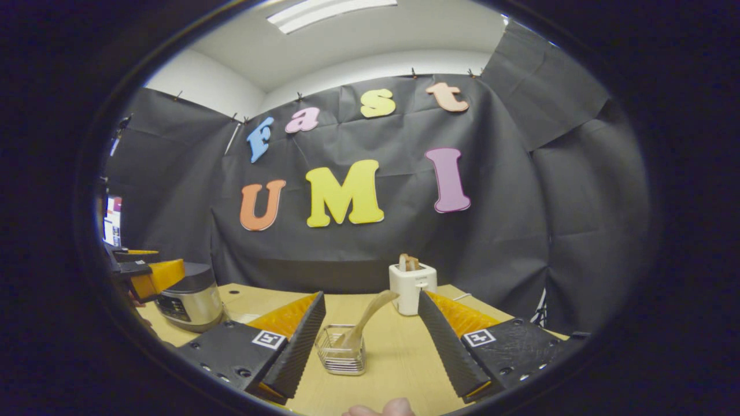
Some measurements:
[request] Which lies at the greater depth: the point at (525, 227) or the point at (228, 188)?
[reply] The point at (228, 188).
[request] Not the pixel distance, the real one: how far is the point at (497, 298) from the point at (350, 277)? Answer in cm.
[reply] Roughly 64.2 centimeters.
[request] What's the distance to the point at (285, 259) from the camera position? Answer in cm.
[reply] Roughly 81.4 centimeters.
[request] How far is the point at (350, 277) from me, looking through this camera? Answer in cm.
[reply] Roughly 75.8 centimeters.
[request] What's the z-distance of the point at (497, 298) from the camera? Answer in cm.
[reply] Roughly 60.1 centimeters.
[request] how far between the point at (280, 110) and the point at (525, 227)
Answer in cm.
[reply] Roughly 168.3 centimeters.
[request] Looking at this photo, what's the depth of the point at (248, 230)? Answer in cm.
[reply] Roughly 89.8 centimeters.
